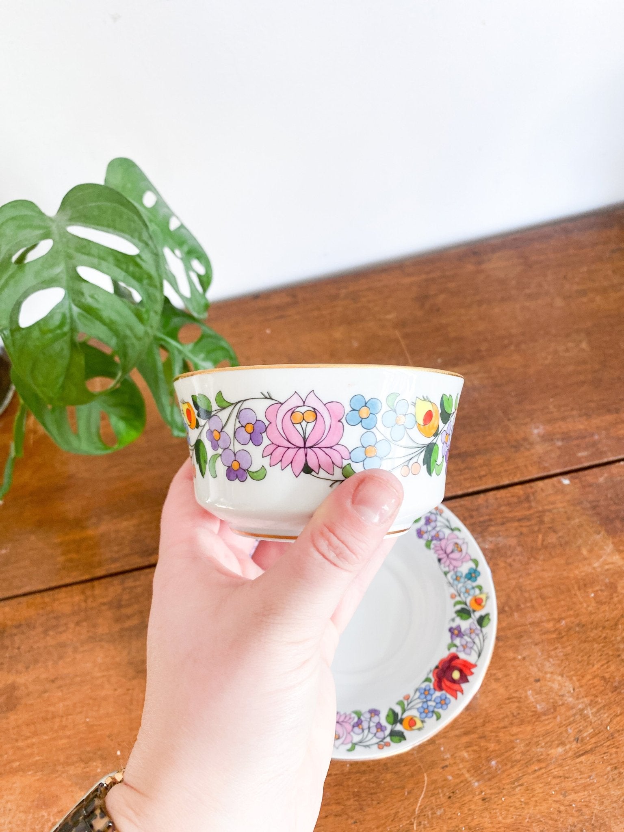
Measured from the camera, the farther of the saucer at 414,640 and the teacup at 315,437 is the saucer.
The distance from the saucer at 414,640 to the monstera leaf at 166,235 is 233 mm.
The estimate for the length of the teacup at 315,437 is 90 mm.
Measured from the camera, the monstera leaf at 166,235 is 342 mm away.
